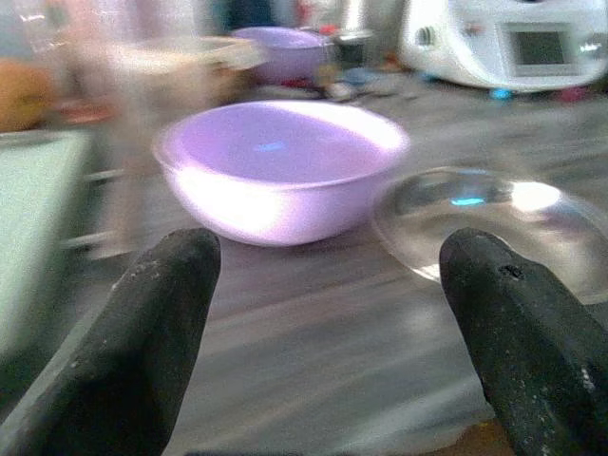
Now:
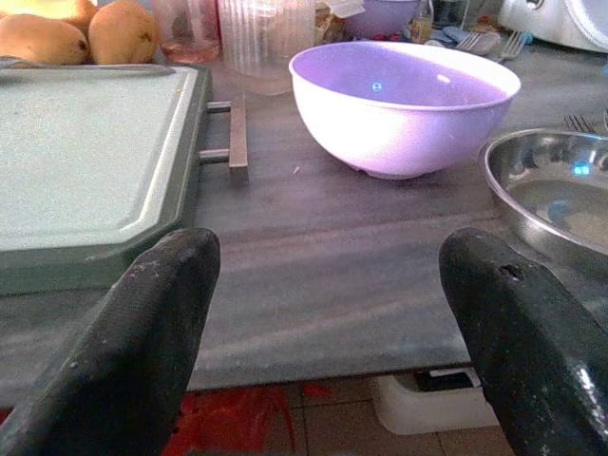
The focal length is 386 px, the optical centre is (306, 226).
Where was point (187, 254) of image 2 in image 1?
on the gripper
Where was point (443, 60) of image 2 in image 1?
[336, 119]
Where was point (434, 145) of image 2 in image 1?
[319, 218]
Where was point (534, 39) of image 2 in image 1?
[432, 77]
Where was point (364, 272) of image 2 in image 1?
[251, 368]
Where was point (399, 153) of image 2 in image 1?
[285, 228]
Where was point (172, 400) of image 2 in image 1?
on the gripper
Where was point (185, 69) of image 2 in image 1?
[73, 134]
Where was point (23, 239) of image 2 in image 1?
out of view
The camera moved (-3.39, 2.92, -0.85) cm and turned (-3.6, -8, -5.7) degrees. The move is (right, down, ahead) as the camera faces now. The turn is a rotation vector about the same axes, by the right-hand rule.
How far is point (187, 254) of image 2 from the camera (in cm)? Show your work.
In image 1: it moves with the camera, so can't triangulate
Depth by eye ≈ 8.1 cm
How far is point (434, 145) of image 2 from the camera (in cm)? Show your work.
In image 1: (319, 218)
Lens distortion: small
Without the rotation = (319, 218) rotated by (3.6, 8, 5.7) degrees = (376, 197)
Disparity in x = 376 − 434 = -58 px
Pixels from centre = 376 − 306 = 70 px
Depth = (focal length × move right − pixels from centre × move ahead) ÷ disparity = (386 × (-3.39) − 70 × (-0.85)) ÷ (-58) = (-1308.54 − (-59.5)) ÷ (-58) = -1249.04 ÷ (-58) = 21.5 cm
